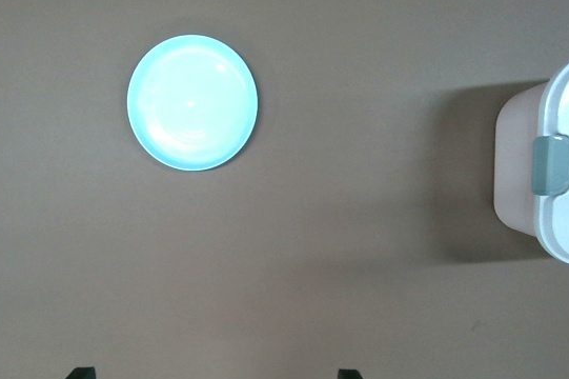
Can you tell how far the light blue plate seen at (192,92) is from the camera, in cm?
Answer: About 58.8 cm.
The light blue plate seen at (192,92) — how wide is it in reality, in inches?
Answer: 7.3 in wide.
